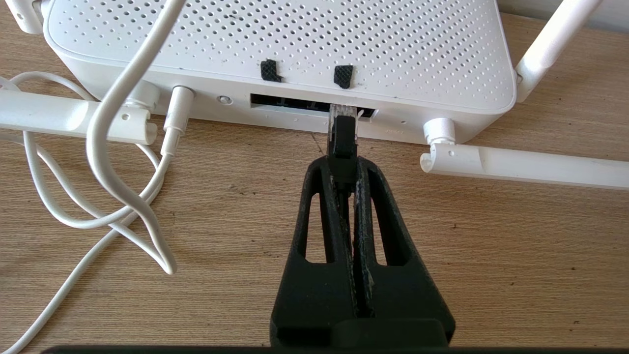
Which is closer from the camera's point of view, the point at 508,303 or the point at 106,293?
the point at 106,293

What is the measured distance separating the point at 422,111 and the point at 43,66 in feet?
0.598

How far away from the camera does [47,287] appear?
0.400ft

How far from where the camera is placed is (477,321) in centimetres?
14.4

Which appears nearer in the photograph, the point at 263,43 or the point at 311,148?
the point at 263,43

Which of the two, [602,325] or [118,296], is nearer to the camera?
[118,296]

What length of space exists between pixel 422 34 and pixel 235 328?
152 millimetres

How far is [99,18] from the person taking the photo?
12.8 cm

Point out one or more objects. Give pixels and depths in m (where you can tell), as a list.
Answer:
- ethernet cable (341, 140)
- router (274, 54): 0.134 m

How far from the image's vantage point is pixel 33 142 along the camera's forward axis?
127 millimetres

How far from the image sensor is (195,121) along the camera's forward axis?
0.157 metres

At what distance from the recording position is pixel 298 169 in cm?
15.6

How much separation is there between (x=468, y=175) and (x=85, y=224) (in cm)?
15.8

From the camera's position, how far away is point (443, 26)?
0.152 metres

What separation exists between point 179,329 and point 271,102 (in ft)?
0.336

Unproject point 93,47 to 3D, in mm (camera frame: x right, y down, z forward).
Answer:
(-87, -52, 124)

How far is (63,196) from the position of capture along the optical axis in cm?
13.4

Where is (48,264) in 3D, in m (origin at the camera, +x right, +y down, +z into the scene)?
(-0.105, 0.033, 0.125)
